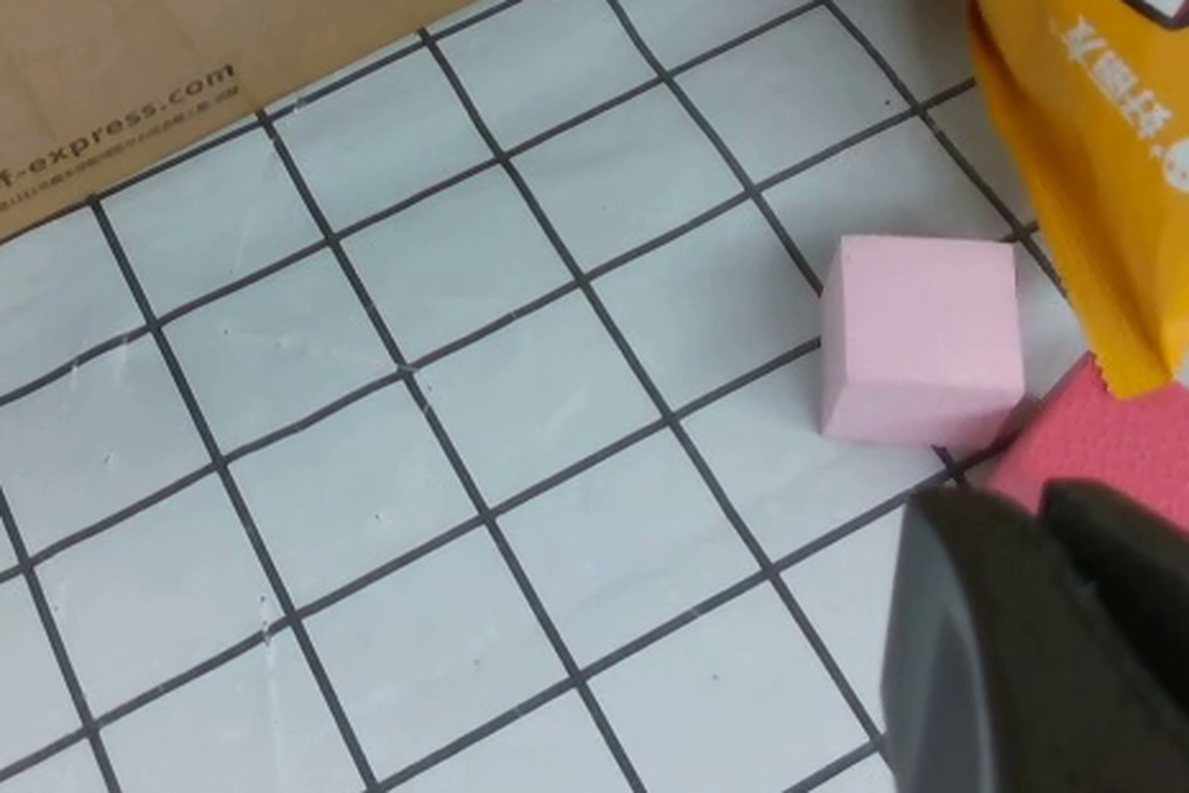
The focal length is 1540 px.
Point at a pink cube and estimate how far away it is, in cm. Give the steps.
Location: (919, 333)
Edge pixels: (922, 443), (926, 238)
Size in the image = √((926 - 922)² + (443 - 238)²) = 205 px
True size ≈ 4.6 cm
Depth = focal length · true size / size in the image = 1540 · 4.6 / 205 = 34.6 cm
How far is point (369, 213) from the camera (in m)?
0.396
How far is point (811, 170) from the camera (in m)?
0.394
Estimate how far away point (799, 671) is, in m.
0.335
